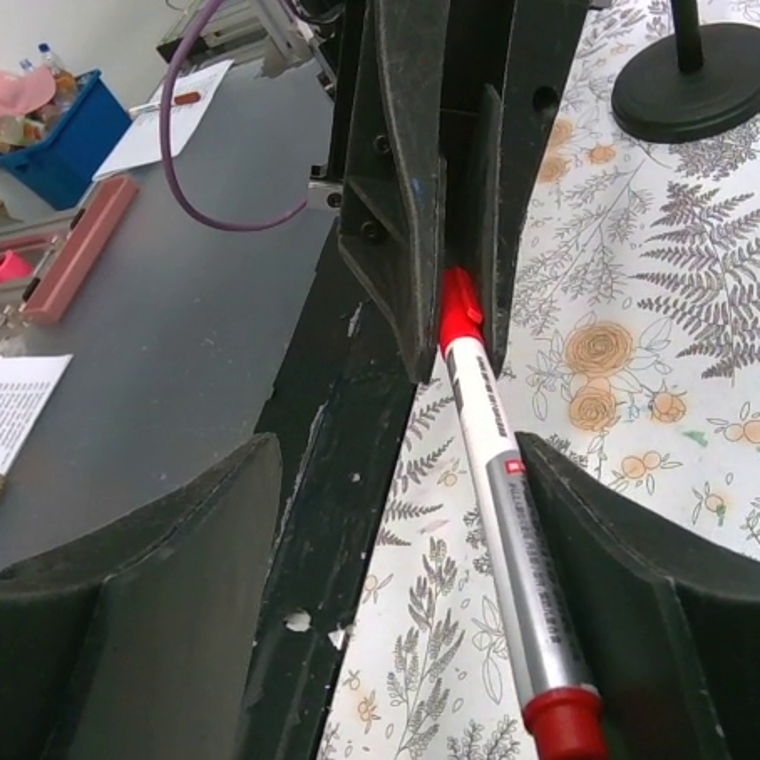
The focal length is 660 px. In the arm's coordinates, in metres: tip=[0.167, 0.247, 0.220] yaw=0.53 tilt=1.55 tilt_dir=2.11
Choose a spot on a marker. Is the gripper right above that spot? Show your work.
Marker: pixel (554, 685)
Spot straight below the gripper: (584, 668)
Gap right in the image: about 0.034 m (measured in the arm's xy plane; from this camera angle, the point appears left of the landing spot)
Gap up in the image: about -0.057 m
Image right, in the arm's axes = (cos(yaw), sin(yaw)) = (cos(0.53), sin(0.53)) = (0.863, 0.506)
Image up, in the arm's axes = (-sin(yaw), cos(yaw)) = (-0.506, 0.863)
Move = gap right * image right + gap up * image up = 0.034 * (0.863, 0.506) + (-0.057) * (-0.506, 0.863) = (0.058, -0.032) m
New position = tip + move = (0.167, 0.247) + (0.058, -0.032) = (0.225, 0.215) m
Length of the move = sqrt(0.058^2 + (-0.032)^2) = 0.066 m
Lined up (within 0.02 m)? 0.066 >= 0.02, so no
